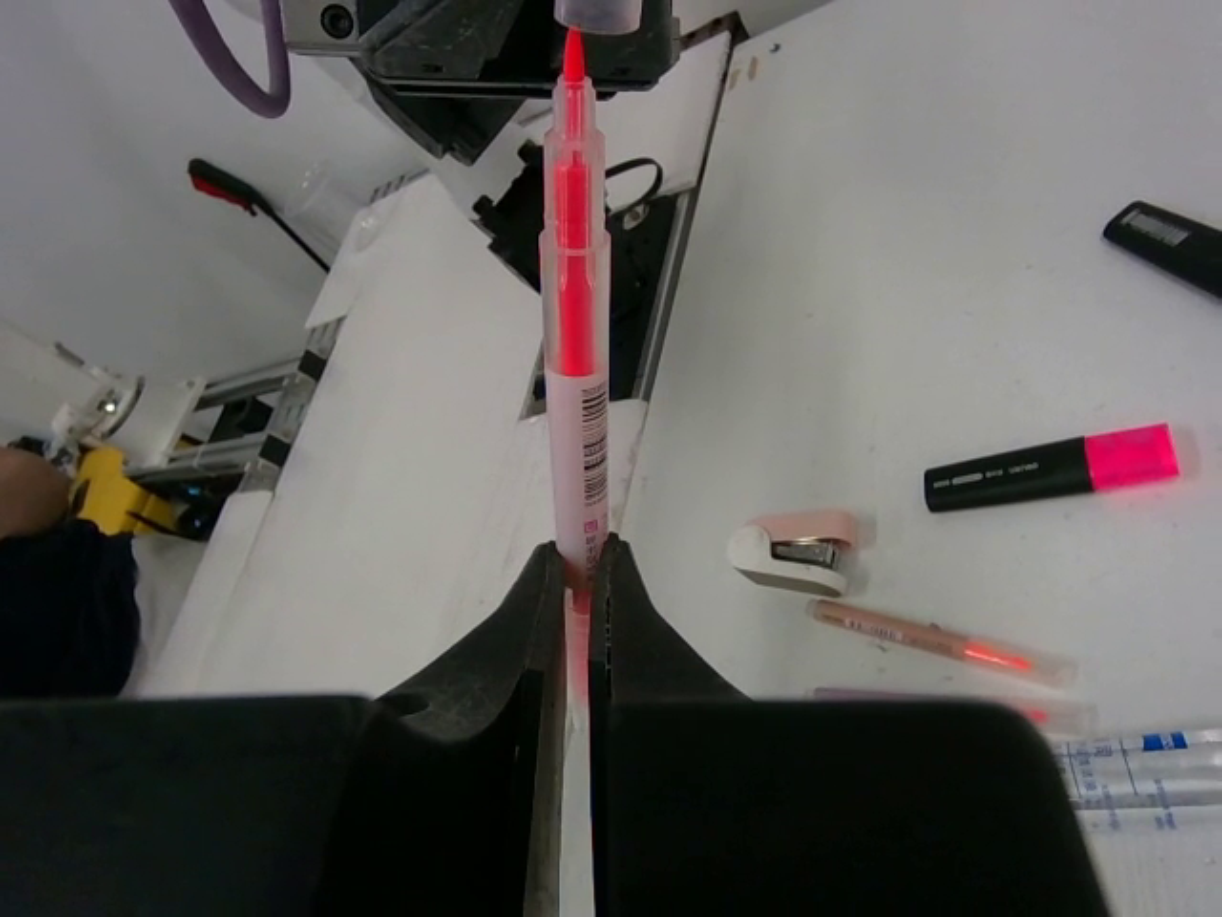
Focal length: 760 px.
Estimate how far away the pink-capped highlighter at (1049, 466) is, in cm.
35.8
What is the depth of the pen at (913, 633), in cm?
34.2
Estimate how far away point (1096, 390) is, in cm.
36.3
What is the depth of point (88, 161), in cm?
113.7
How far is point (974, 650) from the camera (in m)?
0.34
